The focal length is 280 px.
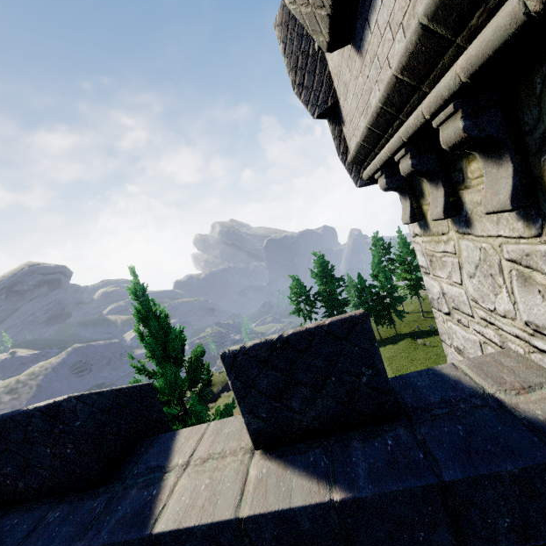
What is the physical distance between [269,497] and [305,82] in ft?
18.2

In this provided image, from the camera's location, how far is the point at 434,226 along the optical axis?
3.59 meters

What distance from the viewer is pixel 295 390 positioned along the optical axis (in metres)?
2.46

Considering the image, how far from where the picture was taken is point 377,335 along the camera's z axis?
129 ft

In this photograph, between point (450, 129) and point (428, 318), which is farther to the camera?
point (428, 318)

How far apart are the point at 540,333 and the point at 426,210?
1.93 meters

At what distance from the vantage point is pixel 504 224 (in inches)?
91.2

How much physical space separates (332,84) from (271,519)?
5.31 meters

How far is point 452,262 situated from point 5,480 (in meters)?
5.60

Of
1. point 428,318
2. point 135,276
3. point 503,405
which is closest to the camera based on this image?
point 503,405

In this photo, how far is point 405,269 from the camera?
129 feet

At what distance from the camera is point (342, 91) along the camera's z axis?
4.00 m

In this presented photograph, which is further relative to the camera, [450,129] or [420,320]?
[420,320]

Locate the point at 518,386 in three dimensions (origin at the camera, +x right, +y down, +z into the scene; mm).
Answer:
(2002, 930, 2268)

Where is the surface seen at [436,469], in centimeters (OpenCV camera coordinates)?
(107, 129, 182)

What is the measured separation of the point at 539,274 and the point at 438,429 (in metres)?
1.41

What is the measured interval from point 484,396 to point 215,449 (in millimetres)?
2498

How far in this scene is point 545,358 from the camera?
234 cm

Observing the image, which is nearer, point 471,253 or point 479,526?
point 479,526

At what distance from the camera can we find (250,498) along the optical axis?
2093 millimetres

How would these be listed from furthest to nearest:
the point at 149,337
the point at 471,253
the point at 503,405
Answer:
the point at 149,337
the point at 471,253
the point at 503,405

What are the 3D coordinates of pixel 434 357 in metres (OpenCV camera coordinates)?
(14.43, 7.58, 24.86)

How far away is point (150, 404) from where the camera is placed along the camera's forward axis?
12.6 feet
